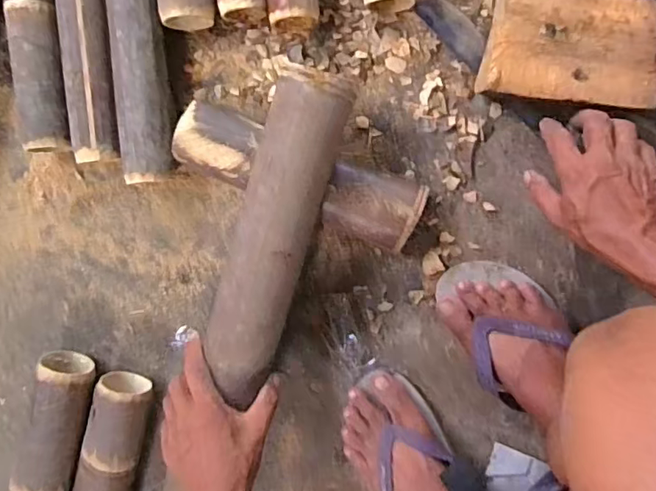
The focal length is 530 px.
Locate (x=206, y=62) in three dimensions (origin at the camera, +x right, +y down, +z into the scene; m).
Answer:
(-0.145, -0.219, 0.609)

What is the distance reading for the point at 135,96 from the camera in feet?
1.845

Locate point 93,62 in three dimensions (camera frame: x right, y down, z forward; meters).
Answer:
(-0.264, -0.206, 0.569)

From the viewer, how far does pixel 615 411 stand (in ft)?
0.698

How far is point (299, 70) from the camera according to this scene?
49.6 centimetres

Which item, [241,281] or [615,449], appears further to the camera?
[241,281]

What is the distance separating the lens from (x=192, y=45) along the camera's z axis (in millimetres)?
607

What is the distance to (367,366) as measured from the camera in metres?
0.631

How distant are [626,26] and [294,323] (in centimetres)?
47.2

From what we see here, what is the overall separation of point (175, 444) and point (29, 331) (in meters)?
0.281

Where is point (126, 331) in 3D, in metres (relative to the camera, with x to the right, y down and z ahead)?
(-0.253, 0.107, 0.664)

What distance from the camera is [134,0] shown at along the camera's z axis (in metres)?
0.553

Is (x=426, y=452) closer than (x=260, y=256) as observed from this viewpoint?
No

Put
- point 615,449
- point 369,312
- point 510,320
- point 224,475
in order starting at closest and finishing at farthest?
point 615,449 < point 224,475 < point 510,320 < point 369,312

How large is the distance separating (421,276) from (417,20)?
289mm

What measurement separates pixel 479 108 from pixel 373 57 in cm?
13.1

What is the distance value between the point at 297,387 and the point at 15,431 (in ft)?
1.285

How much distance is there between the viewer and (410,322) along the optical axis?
2.061 feet

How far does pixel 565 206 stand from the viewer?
0.512 m

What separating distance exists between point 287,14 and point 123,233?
0.332 meters

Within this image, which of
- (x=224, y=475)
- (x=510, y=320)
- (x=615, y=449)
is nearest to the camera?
(x=615, y=449)

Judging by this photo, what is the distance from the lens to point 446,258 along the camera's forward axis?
2.010 feet

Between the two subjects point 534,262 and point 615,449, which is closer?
point 615,449
